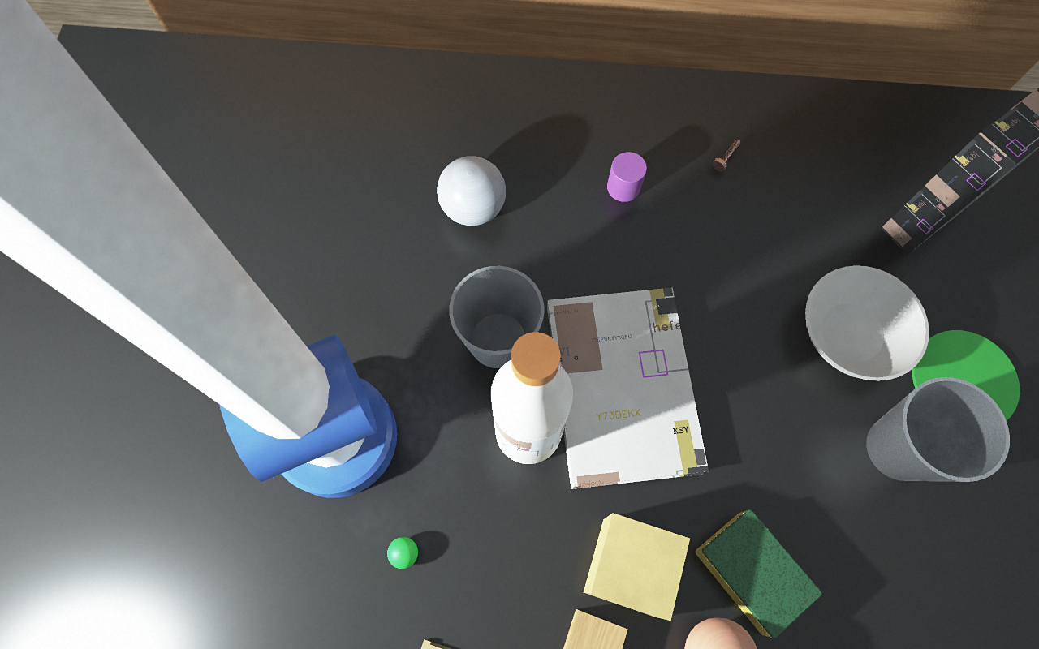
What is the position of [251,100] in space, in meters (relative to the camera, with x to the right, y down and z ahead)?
(-0.288, -0.241, 0.774)

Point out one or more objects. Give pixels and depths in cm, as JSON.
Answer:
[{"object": "bolt", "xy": [722, 161], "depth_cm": 73.5}, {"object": "sponge", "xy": [758, 573], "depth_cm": 58.6}]

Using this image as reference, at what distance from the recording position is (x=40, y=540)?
619 millimetres

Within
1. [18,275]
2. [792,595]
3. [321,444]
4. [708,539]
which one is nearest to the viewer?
[321,444]

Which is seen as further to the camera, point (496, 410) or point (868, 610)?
point (868, 610)

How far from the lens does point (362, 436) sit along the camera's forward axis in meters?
0.524

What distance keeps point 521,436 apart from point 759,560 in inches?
9.18

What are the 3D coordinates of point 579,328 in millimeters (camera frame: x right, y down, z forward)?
(56, 3, 670)

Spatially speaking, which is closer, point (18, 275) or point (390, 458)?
point (390, 458)

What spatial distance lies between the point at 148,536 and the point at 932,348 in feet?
2.394

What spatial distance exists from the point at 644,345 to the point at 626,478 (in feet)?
0.405

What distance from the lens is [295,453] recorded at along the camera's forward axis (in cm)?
50.5

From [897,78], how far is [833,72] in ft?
0.298

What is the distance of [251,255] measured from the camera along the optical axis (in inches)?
28.02

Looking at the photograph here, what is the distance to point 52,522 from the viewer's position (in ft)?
2.050

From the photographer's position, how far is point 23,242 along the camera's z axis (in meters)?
0.240

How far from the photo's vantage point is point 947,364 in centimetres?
67.5

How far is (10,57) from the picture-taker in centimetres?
19.5
